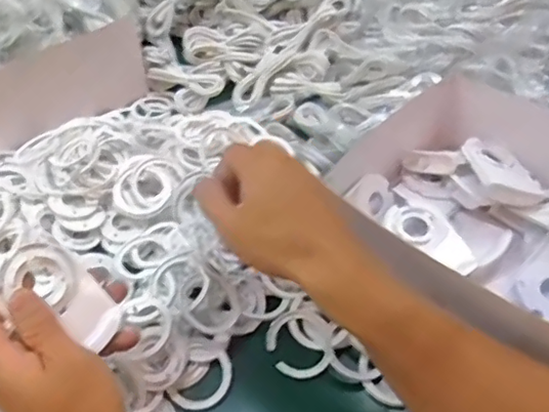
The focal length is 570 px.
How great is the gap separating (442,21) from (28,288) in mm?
517

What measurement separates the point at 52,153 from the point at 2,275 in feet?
0.662

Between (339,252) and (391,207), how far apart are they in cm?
19.0

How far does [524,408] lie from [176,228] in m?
0.299

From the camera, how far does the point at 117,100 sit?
2.203ft

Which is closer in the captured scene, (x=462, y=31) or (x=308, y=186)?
(x=308, y=186)

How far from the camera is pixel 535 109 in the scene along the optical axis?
1.777ft

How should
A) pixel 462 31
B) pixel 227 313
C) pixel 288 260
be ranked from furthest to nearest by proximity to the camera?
pixel 462 31 → pixel 227 313 → pixel 288 260

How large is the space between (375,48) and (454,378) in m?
0.418

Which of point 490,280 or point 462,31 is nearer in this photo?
point 490,280

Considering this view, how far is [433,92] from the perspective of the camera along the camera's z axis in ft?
1.875

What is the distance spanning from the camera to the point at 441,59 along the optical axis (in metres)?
0.631

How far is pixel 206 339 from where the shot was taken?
45.5cm

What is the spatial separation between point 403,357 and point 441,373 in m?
0.022

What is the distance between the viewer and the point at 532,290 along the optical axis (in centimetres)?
49.8

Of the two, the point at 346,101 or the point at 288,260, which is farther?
the point at 346,101

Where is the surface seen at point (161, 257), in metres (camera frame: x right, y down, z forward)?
(-0.103, 0.047, 0.513)

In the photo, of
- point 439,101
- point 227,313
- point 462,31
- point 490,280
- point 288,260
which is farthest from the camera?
point 462,31

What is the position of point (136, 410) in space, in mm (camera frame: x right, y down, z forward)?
(-100, 148, 418)

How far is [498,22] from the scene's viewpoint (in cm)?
64.9

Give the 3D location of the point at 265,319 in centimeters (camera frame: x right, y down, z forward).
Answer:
(-0.8, 9.1, 47.0)

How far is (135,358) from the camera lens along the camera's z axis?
428mm

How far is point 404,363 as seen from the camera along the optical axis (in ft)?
1.137
